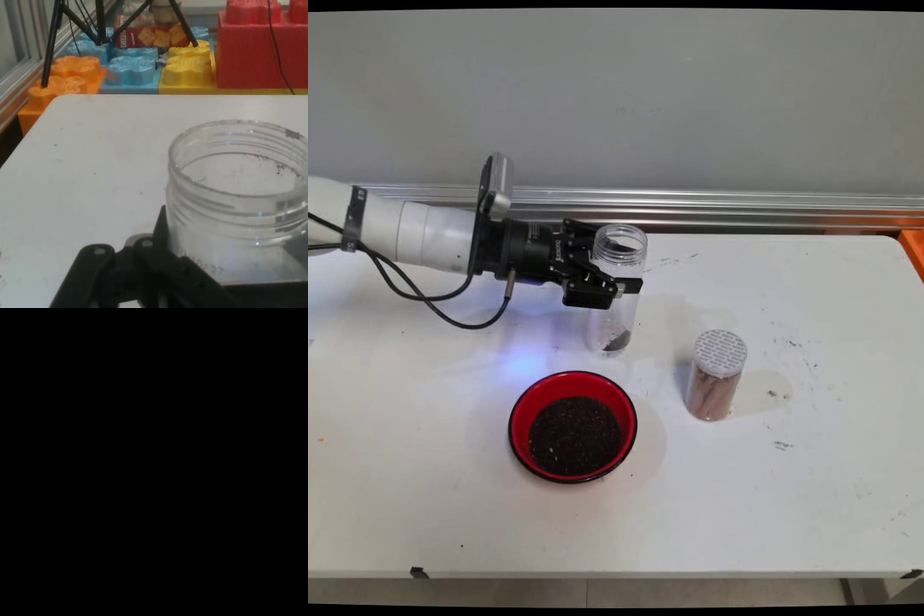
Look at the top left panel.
- camera-to-spot at <26, 288> distance (centimetres): 35
- distance from the spot at <66, 172> to the spot at <26, 288> (centimetres): 17
- the spot at <66, 172> distance from viewpoint (centimetres): 50
- the spot at <199, 77> vs the spot at <192, 18> nearer: spot at <199, 77>
- depth reading for the spot at <176, 34> (centimetres): 106
- viewer distance to the spot at <133, 152> (centimetres): 53
